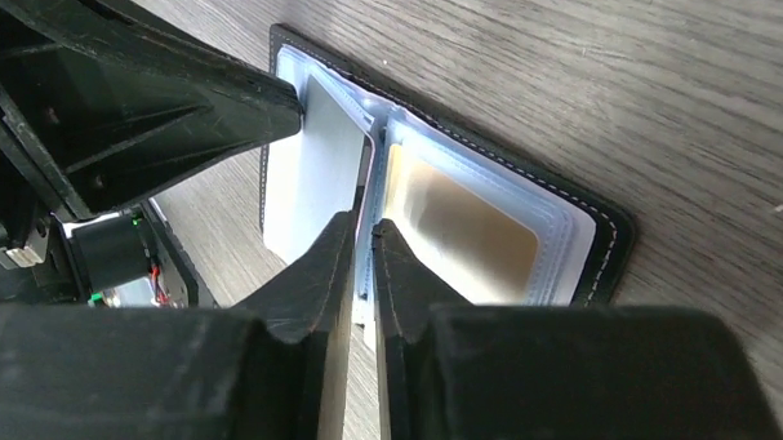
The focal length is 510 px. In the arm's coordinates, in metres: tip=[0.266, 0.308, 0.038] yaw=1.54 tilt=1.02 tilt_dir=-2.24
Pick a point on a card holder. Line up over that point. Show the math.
Card holder: at (512, 234)
Going straight down, the gripper lands at: (400, 214)
Offset right in the image ≈ 0.041 m
Offset up in the image ≈ 0.009 m (measured in the arm's xy plane; from this camera angle, the point appears below the landing spot)
Image right, in the arm's axes = (cos(yaw), sin(yaw)) = (cos(1.54), sin(1.54)) = (0.031, 1.000)
Image up, in the arm's axes = (-sin(yaw), cos(yaw)) = (-1.000, 0.031)
Move = offset right · image right + offset up · image up = 0.041 · (0.031, 1.000) + 0.009 · (-1.000, 0.031) = (-0.008, 0.041) m
Goal = tip + move = (0.266, 0.308) + (-0.008, 0.041) = (0.258, 0.349) m
Length of the move = √((-0.008)² + 0.041²) = 0.042 m
Lined up to begin with (within 0.02 m)? 0.042 ≥ 0.02, so no
